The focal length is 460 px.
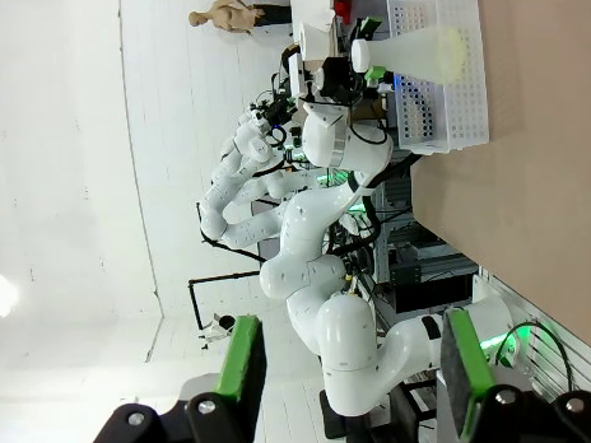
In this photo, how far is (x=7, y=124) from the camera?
4.181 m

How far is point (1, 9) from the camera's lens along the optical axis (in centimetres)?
381.6

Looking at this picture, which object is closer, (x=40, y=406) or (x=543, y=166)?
(x=543, y=166)

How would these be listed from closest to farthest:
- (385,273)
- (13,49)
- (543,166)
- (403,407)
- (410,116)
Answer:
1. (543,166)
2. (410,116)
3. (385,273)
4. (403,407)
5. (13,49)

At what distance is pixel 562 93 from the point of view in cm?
45.3

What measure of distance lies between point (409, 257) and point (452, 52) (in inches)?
63.34

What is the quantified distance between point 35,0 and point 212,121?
93.47 inches

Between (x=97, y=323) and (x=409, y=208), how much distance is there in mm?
4098

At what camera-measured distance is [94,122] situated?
4.368 metres

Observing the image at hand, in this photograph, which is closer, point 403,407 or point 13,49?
point 403,407

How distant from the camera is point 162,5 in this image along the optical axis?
4.149 metres

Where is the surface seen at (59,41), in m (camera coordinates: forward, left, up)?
(4.057, 2.455, 1.811)

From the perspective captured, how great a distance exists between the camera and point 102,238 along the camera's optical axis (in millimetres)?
4722

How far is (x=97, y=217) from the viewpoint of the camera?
464.9 centimetres

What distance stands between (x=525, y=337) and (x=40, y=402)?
162.31 inches

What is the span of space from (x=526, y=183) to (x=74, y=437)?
3.821m

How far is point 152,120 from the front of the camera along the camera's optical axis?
14.665ft

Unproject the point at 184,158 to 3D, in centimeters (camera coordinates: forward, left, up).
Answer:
(463.8, 115.3, 64.2)

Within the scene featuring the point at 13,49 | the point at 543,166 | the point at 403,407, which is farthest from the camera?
the point at 13,49

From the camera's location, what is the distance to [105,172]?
14.861ft

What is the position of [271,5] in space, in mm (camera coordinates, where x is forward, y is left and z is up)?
(4173, 260, 2101)

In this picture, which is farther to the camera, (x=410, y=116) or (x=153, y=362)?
(x=153, y=362)

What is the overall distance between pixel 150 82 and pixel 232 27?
98.2cm
